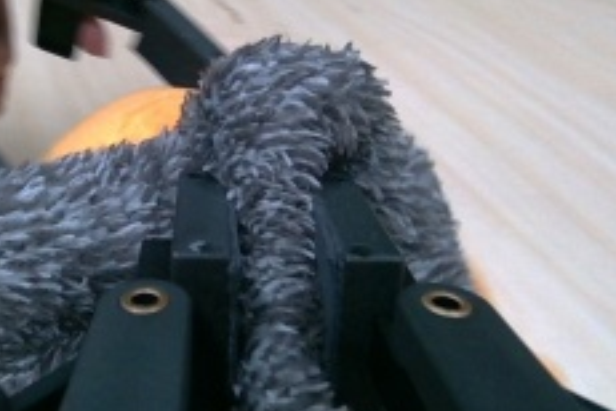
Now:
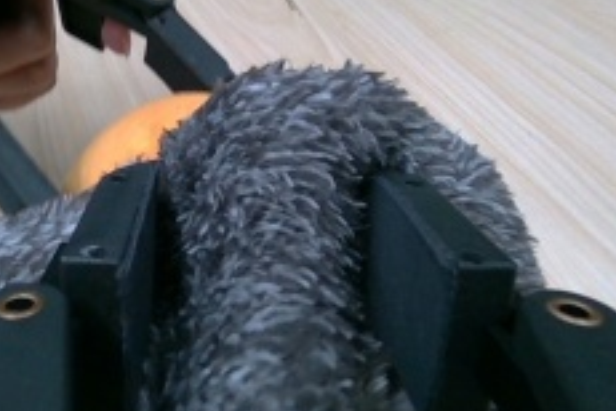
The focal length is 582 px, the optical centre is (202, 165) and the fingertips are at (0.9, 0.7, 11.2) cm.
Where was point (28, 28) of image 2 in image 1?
out of view
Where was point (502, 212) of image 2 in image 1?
[435, 196]
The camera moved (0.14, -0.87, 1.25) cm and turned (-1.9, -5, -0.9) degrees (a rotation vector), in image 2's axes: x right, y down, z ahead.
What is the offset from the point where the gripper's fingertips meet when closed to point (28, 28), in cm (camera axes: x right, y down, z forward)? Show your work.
In image 1: out of view, so can't triangulate
Depth by eye ≈ 21.5 cm
Right of the camera = (x - centre x) * depth / focal length = (28 - 202) * 21.5 / 582 = -6.4 cm
Down from the camera = (y - centre y) * depth / focal length = (28 - 165) * 21.5 / 582 = -5.1 cm
From the fingertips = (right, down, depth) - fingertips = (-6.4, -5.1, 21.5) - (0.9, 0.7, 11.2) = (-7.3, -5.8, 10.3) cm
Between the fingers? no
